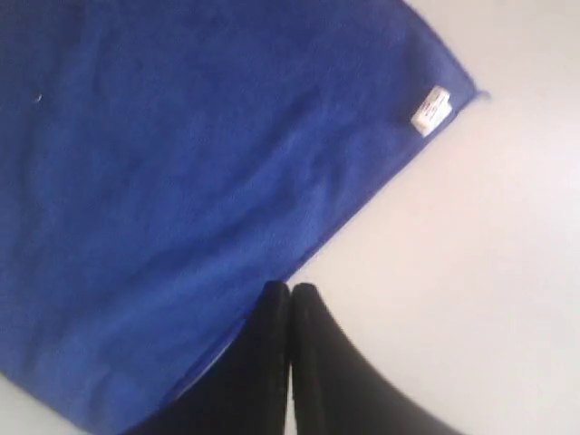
1. How far is the spot at pixel column 259, row 115 from where the picture was taken (cm)?
About 26.9 cm from the camera.
2. Find the depth of the spot at pixel column 477, row 209. Report lengths in cm.
The camera is 28.9 cm from the spot at pixel column 477, row 209.
3. Measure how far the spot at pixel column 78, row 362 and the spot at pixel column 259, row 115 are from each other. Report lengths in cm.
Just about 18.7 cm.
